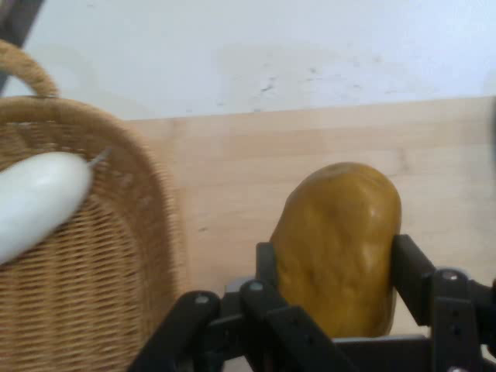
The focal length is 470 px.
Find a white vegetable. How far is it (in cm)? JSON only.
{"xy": [39, 201], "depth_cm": 33.9}
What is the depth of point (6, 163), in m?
0.386
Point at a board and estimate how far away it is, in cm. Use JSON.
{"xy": [248, 187], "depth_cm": 37.6}
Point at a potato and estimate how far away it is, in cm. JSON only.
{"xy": [337, 248], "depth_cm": 16.8}
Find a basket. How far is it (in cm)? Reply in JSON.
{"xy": [94, 264], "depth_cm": 35.6}
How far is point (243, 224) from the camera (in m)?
0.363
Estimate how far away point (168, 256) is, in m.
0.301
